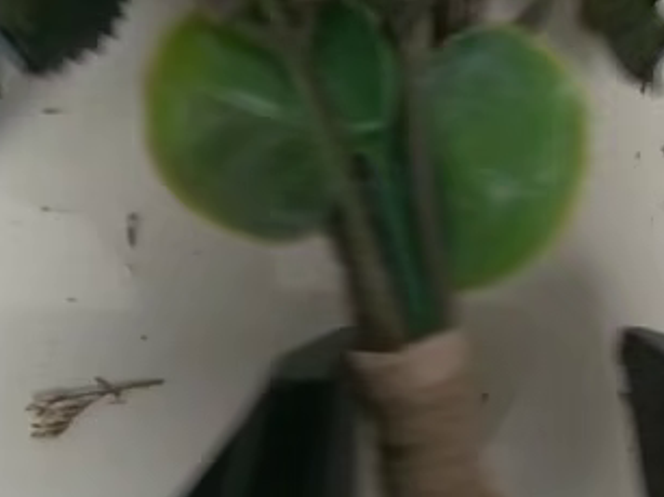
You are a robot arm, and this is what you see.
**Question:** please estimate depth for the twine-wrapped stem at [425, 446]
A. 0.350 m B. 0.097 m C. 0.184 m
**Answer:** B

**Question:** Give me the depth of pixel [518, 225].
A. 0.100 m B. 0.150 m
**Answer:** A

**Question:** Depth reading at pixel [476, 202]?
A. 0.199 m B. 0.819 m C. 0.098 m D. 0.404 m
**Answer:** C

